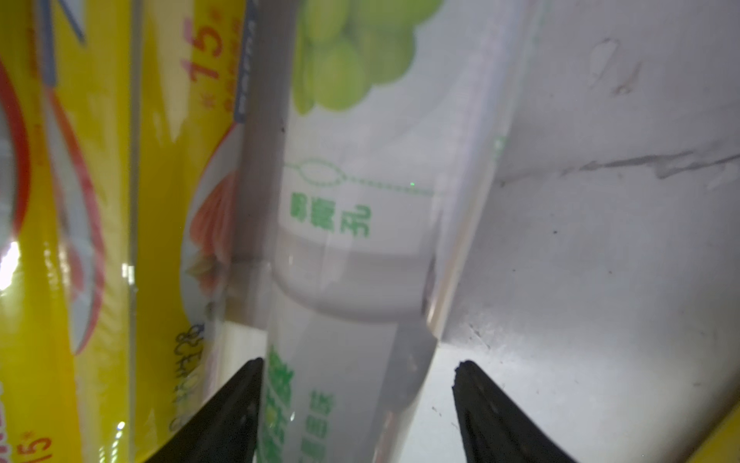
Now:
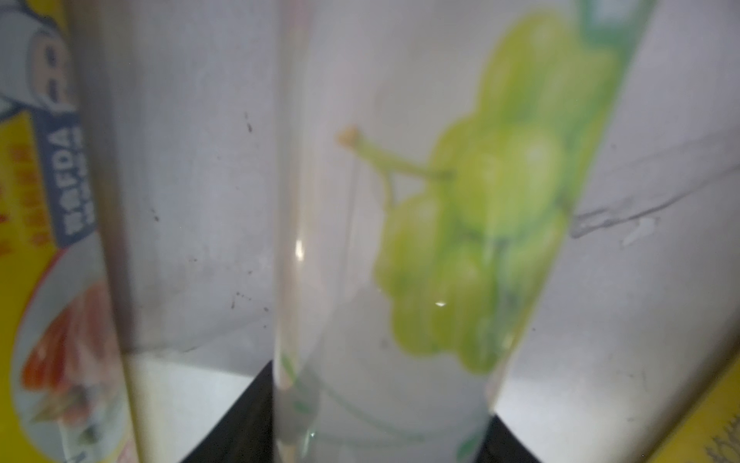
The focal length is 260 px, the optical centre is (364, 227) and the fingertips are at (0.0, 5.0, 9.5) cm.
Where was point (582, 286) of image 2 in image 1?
[663, 229]
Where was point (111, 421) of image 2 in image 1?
[220, 309]
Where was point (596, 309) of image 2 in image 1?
[675, 255]
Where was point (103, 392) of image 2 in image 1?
[222, 276]
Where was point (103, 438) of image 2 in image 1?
[214, 320]
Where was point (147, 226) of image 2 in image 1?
[273, 135]
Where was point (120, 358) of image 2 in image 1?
[229, 261]
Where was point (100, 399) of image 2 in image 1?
[221, 279]
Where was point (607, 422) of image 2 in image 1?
[673, 386]
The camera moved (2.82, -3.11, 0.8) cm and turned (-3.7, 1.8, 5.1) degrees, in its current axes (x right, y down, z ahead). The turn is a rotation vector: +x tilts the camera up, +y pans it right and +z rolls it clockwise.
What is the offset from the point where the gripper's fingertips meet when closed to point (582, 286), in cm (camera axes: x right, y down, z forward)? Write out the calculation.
In image 1: (663, 229)
Lens distortion: small
Corrected for the turn = (663, 229) rotated by (3.7, -1.8, -5.1) degrees = (644, 187)
Disparity in y = 187 − 286 = -99 px
Pixels from centre = 187 − 227 = -40 px
Depth = (focal length × move down − pixels from centre × move ahead) / disparity = (260 × (-3.11) − (-40) × 0.8) / (-99) = (-808.6 − (-32)) / (-99) = -776.6 / (-99) = 7.8 cm
Right of the camera = (x − centre x) × depth / focal length = (582 − 364) × 7.8 / 260 = 6.5 cm
Down from the camera = (y − centre y) × depth / focal length = (286 − 227) × 7.8 / 260 = 1.8 cm
Offset = (right, down, depth) − fingertips = (6.5, 1.8, 7.8) − (0.0, 5.0, 9.5) = (6.5, -3.2, -1.7) cm
Is that point where the fingertips would close? no
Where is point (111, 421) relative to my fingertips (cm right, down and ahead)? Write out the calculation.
In image 1: (220, 309)
Lens distortion: small
Corrected for the turn = (220, 309) rotated by (3.7, -1.8, -5.1) degrees = (219, 305)
Disparity in y = 305 − 421 = -116 px
Pixels from centre = 305 − 227 = 78 px
Depth = (focal length × move down − pixels from centre × move ahead) / disparity = (260 × (-3.11) − 78 × 0.8) / (-116) = (-808.6 − 62.4) / (-116) = -871 / (-116) = 7.5 cm
Right of the camera ≈ -7.3 cm
Down from the camera ≈ 5.3 cm
Offset = (right, down, depth) − fingertips = (-7.3, 5.3, 7.5) − (0.0, 5.0, 9.5) = (-7.3, 0.3, -2.0) cm
Is that point where the fingertips would close? no
